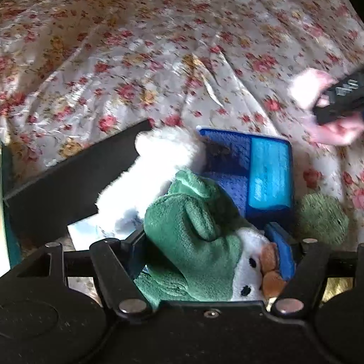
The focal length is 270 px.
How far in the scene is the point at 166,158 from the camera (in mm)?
199

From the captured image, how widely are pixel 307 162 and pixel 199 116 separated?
145mm

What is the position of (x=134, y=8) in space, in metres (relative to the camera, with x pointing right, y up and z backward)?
(-0.109, 0.361, -0.469)

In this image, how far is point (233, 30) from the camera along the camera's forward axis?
423 millimetres

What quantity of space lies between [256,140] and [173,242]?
0.161m

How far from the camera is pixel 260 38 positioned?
40.9 cm

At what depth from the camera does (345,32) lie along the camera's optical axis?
1.509 ft

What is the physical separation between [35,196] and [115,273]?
18.5 centimetres

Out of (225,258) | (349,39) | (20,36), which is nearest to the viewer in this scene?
(225,258)

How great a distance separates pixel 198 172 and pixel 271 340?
16.7 cm

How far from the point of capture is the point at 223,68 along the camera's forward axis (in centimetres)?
35.8

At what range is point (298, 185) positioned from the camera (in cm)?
27.3

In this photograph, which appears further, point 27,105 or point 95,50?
point 95,50

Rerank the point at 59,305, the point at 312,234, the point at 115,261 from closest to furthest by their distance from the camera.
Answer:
the point at 59,305, the point at 115,261, the point at 312,234

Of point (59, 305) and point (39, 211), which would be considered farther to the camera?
point (39, 211)

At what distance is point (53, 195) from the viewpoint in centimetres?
23.1

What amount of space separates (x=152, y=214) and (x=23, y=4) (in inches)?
21.39

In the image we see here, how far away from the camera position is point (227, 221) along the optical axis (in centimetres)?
13.0

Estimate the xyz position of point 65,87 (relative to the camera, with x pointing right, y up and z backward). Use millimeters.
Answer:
(-174, 135, -347)

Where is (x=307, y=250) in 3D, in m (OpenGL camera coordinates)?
(0.046, -0.026, -0.088)

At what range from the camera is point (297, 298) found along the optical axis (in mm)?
61

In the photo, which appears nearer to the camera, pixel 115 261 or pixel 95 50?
pixel 115 261

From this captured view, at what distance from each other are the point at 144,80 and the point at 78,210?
20.4cm
